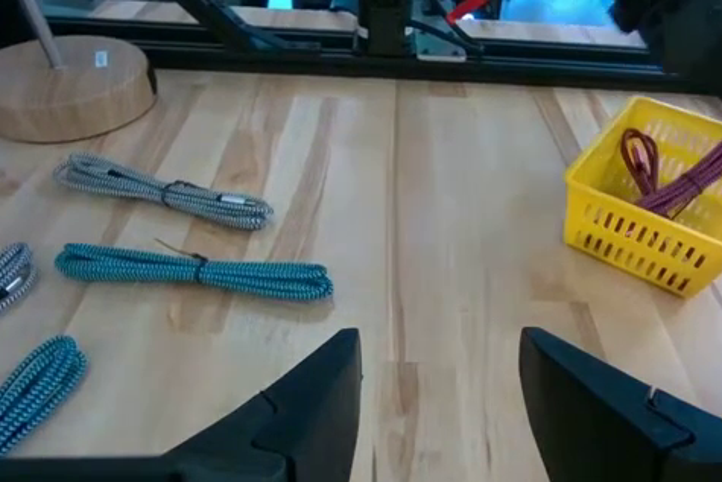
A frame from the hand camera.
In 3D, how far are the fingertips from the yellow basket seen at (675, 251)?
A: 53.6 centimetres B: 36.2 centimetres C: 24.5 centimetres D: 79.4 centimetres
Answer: C
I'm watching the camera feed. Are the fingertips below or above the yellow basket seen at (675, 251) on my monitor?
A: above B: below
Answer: B
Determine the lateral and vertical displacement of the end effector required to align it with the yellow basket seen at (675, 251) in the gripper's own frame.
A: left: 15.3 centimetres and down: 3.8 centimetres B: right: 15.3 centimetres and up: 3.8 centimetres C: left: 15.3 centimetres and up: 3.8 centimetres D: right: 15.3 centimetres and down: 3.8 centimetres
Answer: D
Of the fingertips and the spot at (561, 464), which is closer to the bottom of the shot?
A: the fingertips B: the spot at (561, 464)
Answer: B
